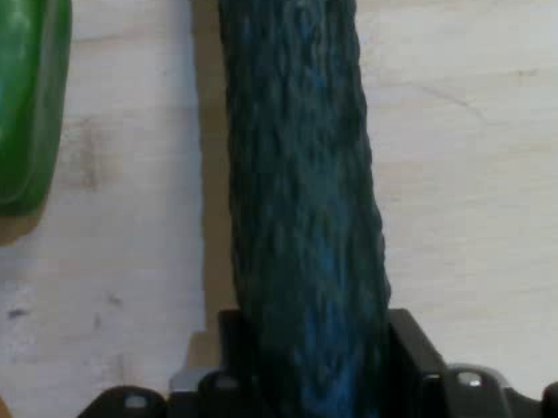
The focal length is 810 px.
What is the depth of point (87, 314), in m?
0.234
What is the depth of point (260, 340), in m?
0.159
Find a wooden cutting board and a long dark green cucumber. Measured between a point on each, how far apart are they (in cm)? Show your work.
Wooden cutting board: pixel (87, 302), depth ≈ 23.5 cm
Long dark green cucumber: pixel (307, 245), depth ≈ 15.8 cm
Offset in the image plane ≈ 5.4 cm
Depth offset = 23.5 - 15.8 = 7.7 cm
Total distance = √(offset in the image plane² + depth offset²) = √(5.4² + 7.7²) = 9.4 cm
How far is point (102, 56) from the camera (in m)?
0.248
